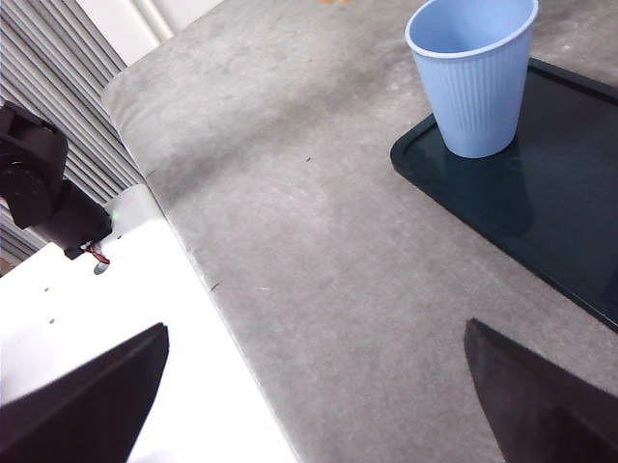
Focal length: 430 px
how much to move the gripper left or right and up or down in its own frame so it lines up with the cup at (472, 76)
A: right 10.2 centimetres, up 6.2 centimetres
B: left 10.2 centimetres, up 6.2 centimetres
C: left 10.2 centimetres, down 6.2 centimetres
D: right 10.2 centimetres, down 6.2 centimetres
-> A
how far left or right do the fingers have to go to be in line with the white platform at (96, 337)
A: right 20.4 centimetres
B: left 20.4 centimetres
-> B
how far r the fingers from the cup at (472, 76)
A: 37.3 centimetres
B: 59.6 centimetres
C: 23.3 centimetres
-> C
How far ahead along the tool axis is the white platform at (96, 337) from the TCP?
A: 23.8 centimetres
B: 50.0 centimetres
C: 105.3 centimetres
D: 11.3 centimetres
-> A
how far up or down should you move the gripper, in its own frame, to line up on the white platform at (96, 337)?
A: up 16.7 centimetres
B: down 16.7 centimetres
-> B
